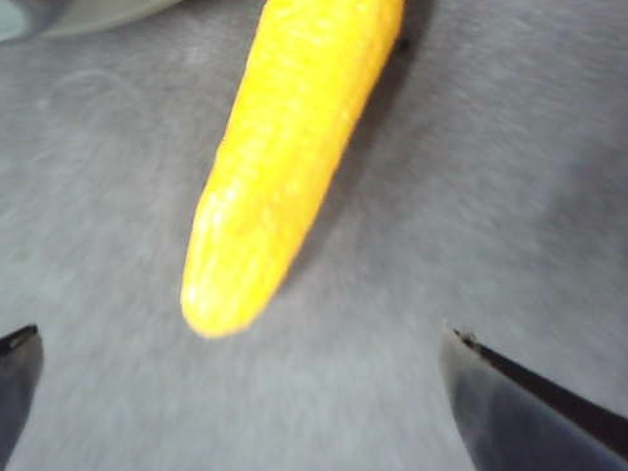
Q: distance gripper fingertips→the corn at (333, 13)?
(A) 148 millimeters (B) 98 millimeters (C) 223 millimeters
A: (B) 98 millimeters
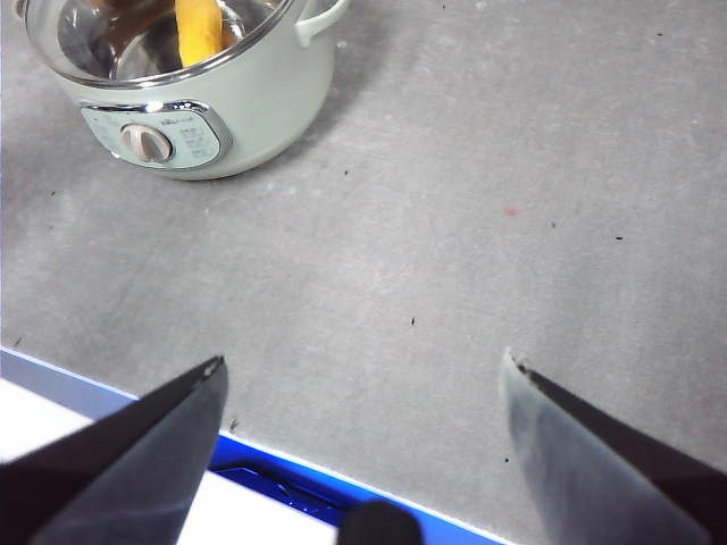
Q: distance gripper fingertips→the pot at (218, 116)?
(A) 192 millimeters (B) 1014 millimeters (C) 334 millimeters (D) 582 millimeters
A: (C) 334 millimeters
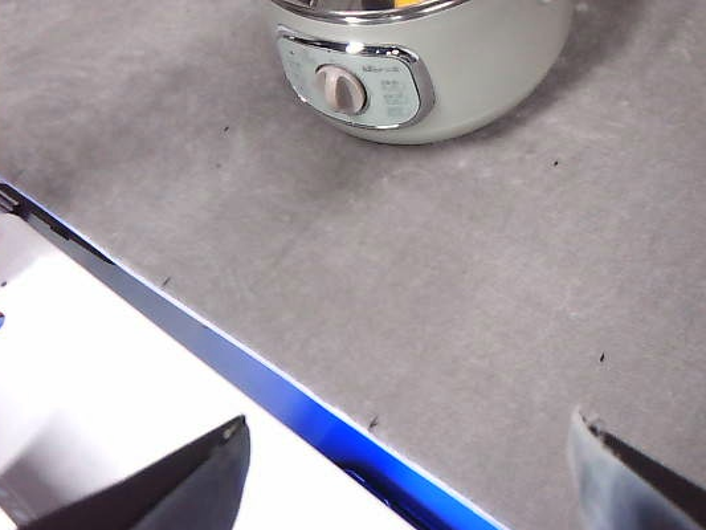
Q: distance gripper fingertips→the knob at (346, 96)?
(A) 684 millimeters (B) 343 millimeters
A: (B) 343 millimeters
